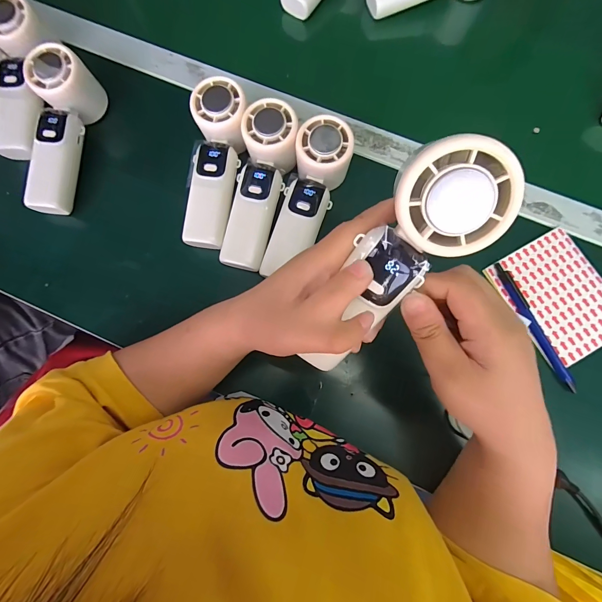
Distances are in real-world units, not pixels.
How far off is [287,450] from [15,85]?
1.550ft

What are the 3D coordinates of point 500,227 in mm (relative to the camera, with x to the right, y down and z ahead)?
(96, -36, 154)

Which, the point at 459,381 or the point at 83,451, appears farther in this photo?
the point at 83,451

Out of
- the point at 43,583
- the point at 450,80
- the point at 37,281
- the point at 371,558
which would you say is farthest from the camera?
the point at 450,80

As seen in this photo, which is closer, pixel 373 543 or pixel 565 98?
pixel 373 543

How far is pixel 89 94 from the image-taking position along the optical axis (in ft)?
1.143

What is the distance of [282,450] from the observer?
0.223 metres

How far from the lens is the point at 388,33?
43.7cm

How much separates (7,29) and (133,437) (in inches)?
17.77

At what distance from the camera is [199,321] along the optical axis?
0.243 m

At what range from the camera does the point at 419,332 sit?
194 mm

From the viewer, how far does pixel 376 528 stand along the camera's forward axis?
0.195 meters

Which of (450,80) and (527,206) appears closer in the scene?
(527,206)

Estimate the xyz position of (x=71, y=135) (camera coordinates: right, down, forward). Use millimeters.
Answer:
(-241, -174, 336)

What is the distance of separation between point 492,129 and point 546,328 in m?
0.538

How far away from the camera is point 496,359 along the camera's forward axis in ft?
0.561

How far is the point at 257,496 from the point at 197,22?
32.27 inches

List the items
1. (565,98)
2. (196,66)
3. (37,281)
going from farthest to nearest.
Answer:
(565,98), (196,66), (37,281)

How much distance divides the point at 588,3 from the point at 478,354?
0.997 meters

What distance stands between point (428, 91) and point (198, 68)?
1.737ft

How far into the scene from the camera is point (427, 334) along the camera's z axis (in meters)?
0.191

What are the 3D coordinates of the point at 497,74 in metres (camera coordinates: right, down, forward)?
(0.417, -0.479, 0.677)

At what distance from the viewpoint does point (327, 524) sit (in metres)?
0.192
